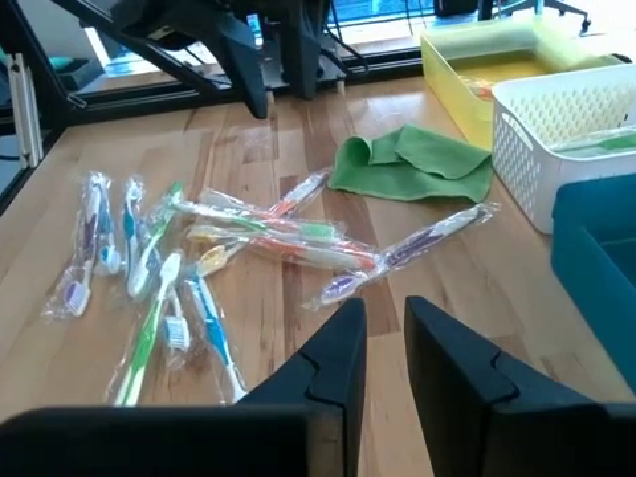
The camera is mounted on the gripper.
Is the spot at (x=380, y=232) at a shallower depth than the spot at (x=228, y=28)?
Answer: no
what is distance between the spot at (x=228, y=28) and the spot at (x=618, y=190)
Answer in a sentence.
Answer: The 3D distance between the spot at (x=228, y=28) and the spot at (x=618, y=190) comes to 306 mm.
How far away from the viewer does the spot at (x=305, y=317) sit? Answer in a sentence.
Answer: The spot at (x=305, y=317) is at a depth of 338 mm.
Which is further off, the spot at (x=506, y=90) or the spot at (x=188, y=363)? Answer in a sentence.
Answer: Comparing how far the spot at (x=506, y=90) and the spot at (x=188, y=363) are from the camera, the farther is the spot at (x=506, y=90).
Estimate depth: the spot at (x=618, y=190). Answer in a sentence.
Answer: Seen from the camera, the spot at (x=618, y=190) lies at a depth of 314 mm.
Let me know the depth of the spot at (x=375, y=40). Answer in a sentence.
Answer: Looking through the camera, the spot at (x=375, y=40) is about 751 mm away.
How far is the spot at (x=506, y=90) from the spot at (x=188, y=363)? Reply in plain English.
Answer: Straight-line distance, the spot at (x=506, y=90) to the spot at (x=188, y=363): 374 mm.
